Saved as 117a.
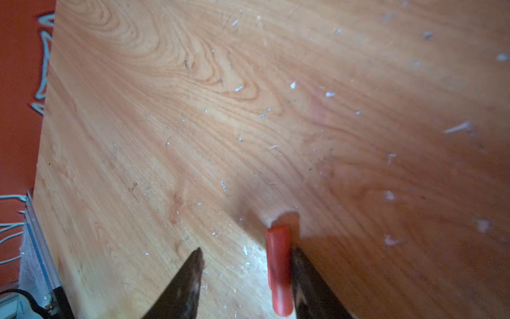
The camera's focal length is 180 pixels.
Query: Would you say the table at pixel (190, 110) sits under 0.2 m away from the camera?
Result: Yes
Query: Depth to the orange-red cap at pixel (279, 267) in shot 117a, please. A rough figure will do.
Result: 0.10 m
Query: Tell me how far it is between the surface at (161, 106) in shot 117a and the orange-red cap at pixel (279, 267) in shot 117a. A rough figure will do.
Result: 0.14 m
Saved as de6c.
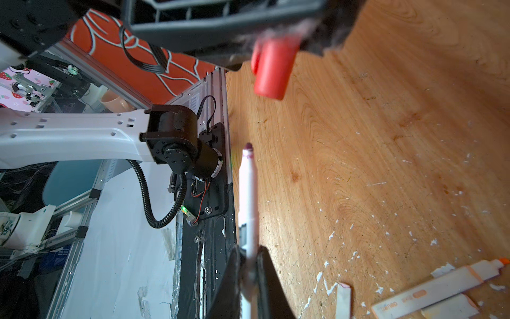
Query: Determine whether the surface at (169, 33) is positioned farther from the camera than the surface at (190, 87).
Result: No
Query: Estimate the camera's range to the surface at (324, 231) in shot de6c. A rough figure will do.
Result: 0.23 m
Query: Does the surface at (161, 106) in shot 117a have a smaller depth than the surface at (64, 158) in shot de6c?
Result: Yes
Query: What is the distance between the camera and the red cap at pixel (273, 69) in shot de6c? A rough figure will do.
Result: 0.05 m
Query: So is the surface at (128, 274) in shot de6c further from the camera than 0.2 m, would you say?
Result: Yes
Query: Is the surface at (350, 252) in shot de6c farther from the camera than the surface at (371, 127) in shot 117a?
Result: Yes
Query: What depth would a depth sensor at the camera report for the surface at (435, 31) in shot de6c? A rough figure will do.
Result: 0.27 m
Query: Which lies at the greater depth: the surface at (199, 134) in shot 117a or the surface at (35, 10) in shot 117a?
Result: The surface at (35, 10) in shot 117a
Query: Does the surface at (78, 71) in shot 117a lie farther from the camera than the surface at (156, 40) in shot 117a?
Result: Yes
